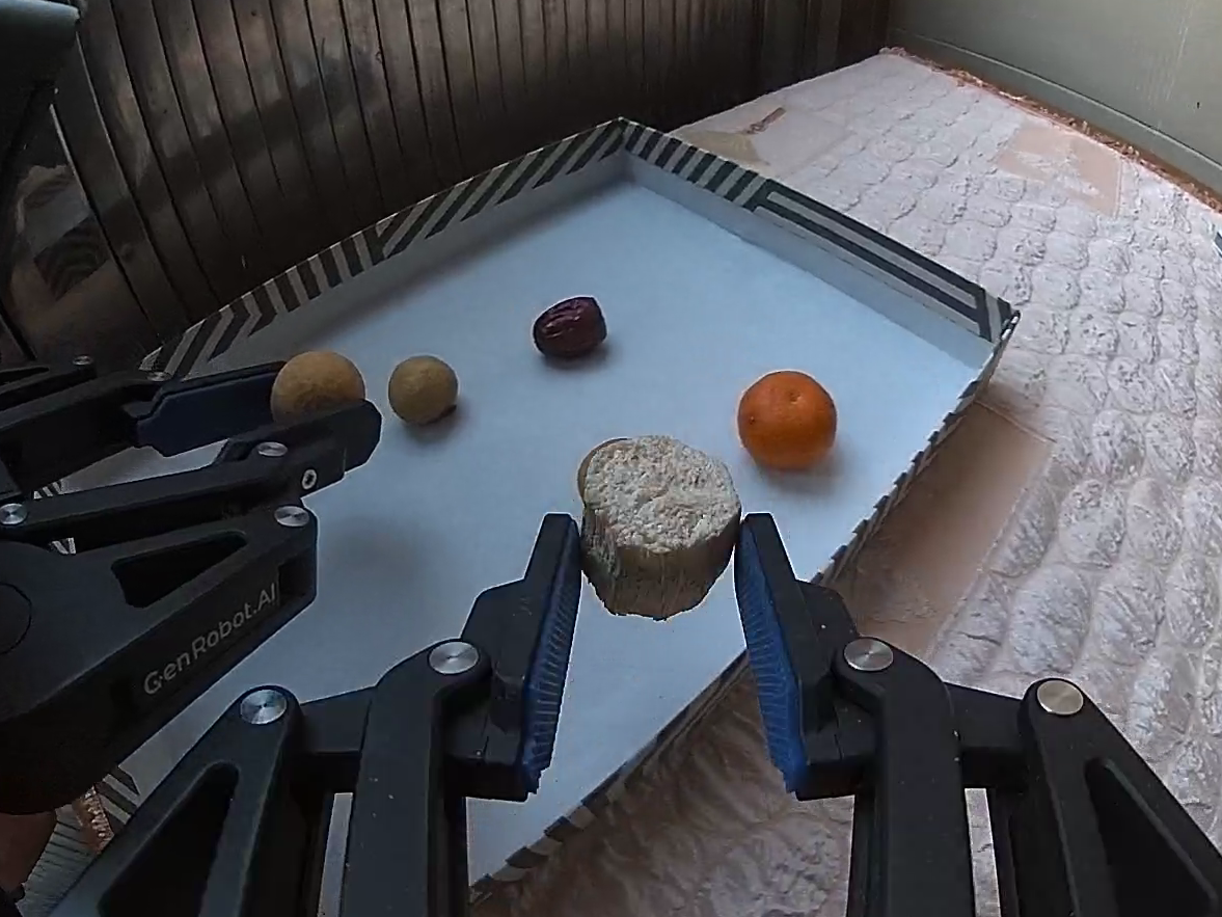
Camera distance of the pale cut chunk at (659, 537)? 108 mm.
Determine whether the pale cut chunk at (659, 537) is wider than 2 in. No
